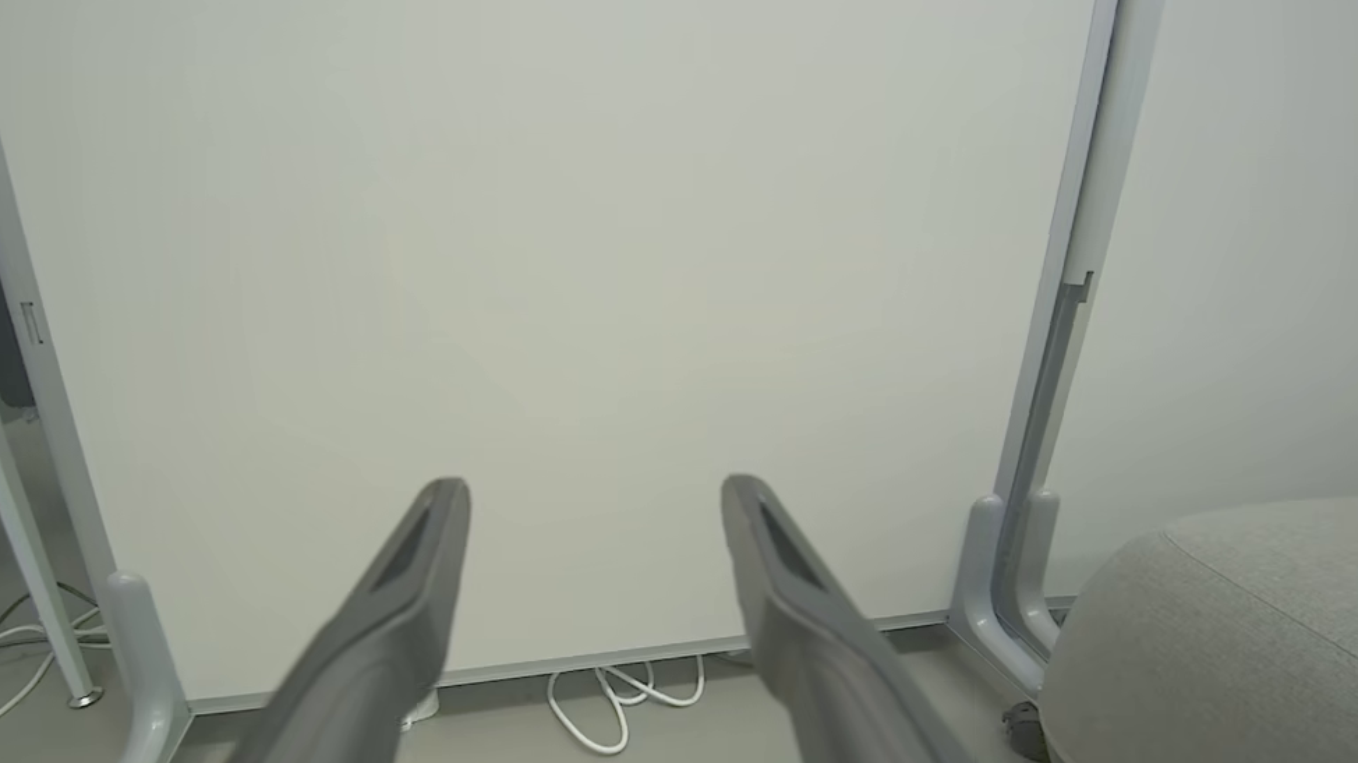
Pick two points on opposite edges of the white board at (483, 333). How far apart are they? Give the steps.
True span ~ 96.5 cm
Endpoints: (52, 333), (1025, 333)
Apparent span = 1025 - 52 = 973 px
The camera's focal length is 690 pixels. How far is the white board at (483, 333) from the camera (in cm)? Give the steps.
Depth = focal length * true span / apparent span = 690 * 96.5 / 973 = 68.4 cm
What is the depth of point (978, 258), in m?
0.714
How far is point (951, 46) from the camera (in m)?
0.628
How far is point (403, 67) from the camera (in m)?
0.560
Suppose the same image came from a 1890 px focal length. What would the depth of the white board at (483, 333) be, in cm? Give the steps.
Depth = focal length * true span / apparent span = 1890 * 96.5 / 973 = 187.4 cm
